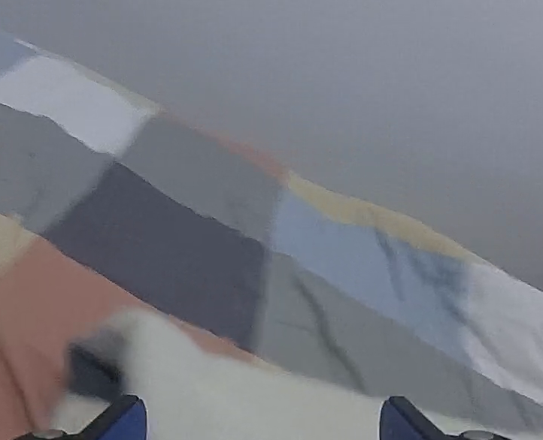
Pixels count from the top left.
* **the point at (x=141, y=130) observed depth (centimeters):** 63
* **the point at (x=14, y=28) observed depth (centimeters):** 112
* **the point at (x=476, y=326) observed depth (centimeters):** 59
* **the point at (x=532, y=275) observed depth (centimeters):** 130
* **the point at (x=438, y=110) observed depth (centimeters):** 115
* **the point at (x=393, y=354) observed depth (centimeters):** 49
